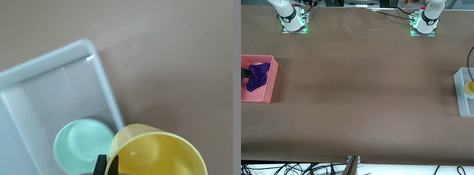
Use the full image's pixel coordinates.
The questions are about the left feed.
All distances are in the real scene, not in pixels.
Measure point 130,82 to point 210,11, straight line.
roughly 7.7 inches
Measure point 125,51 to point 2,124, straight line.
roughly 11.9 inches
Measure point 226,55 to point 121,82, straight line.
roughly 8.1 inches
Quick one: depth of point 2,124?
roughly 15.2 inches
How far away does point 226,55 sit from the point where this was shot?
roughly 13.6 inches
